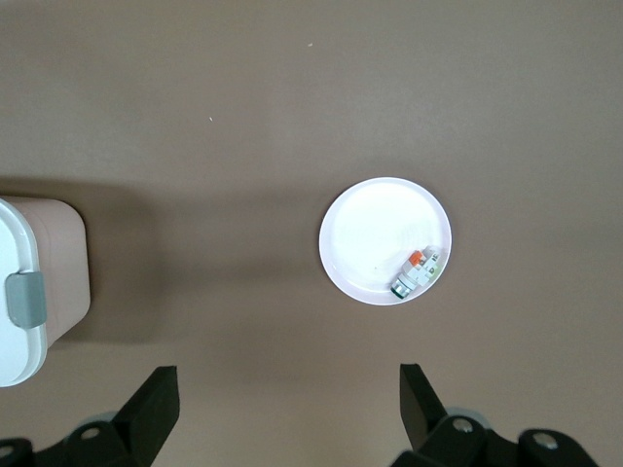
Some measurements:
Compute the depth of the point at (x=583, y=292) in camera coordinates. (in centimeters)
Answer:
The depth is 54.4 centimeters.
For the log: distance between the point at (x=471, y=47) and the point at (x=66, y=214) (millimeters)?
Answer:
~597 millimeters
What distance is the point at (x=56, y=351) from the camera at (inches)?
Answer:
Somewhere near 24.2 inches.
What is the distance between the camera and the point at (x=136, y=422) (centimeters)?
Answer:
The depth is 11.4 centimeters.
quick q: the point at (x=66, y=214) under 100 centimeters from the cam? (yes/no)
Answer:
Yes.
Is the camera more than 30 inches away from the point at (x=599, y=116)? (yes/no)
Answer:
No.
